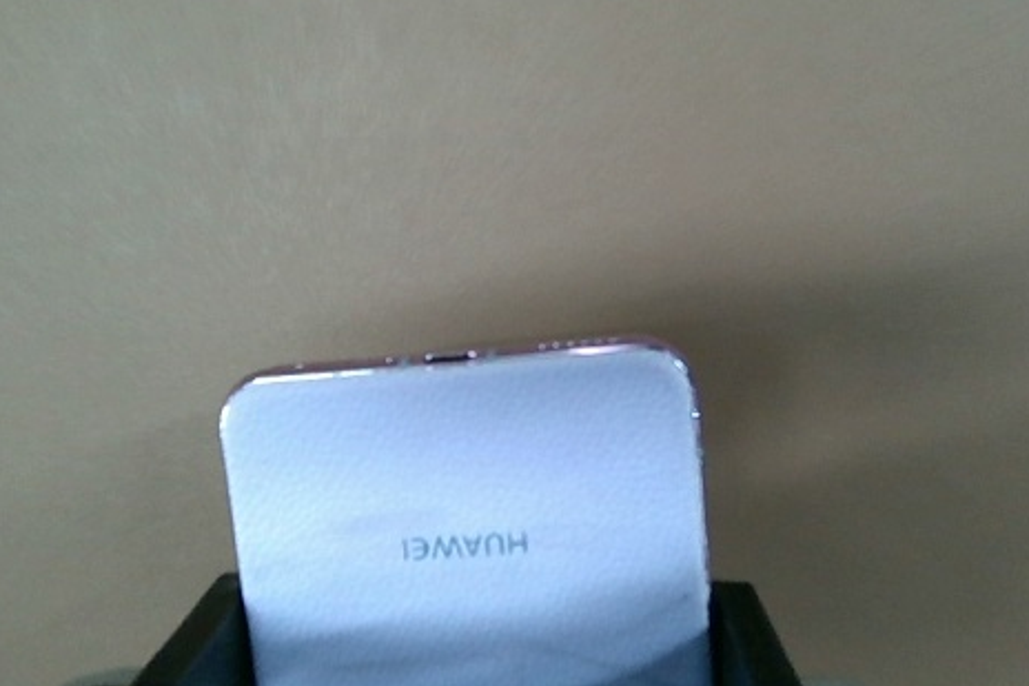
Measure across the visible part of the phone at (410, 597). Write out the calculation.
True size ≈ 7.4 cm
Opposite edges: (246, 608), (707, 578)
Size in pixels = √((707 - 246)² + (608 - 578)²) = 462 px
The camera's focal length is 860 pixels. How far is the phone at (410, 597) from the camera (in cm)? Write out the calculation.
Distance = focal length · true size / size in pixels = 860 · 7.4 / 462 = 13.8 cm
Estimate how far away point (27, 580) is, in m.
0.192
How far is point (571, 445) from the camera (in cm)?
13.6
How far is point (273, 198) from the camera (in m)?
0.187
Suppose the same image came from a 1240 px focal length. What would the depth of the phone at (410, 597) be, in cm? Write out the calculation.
Distance = focal length · true size / size in pixels = 1240 · 7.4 / 462 = 19.9 cm
